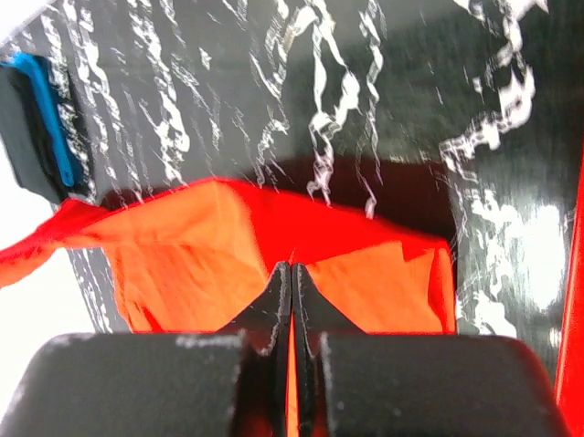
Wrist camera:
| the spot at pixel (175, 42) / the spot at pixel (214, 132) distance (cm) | 9.8 |
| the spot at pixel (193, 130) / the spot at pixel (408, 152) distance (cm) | 23.6 |
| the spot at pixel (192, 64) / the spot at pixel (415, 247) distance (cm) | 27.3 |
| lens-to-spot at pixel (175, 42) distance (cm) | 36.0 |
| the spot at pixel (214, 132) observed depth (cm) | 36.4 |
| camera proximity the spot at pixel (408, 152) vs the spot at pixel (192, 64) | spot at pixel (408, 152) |
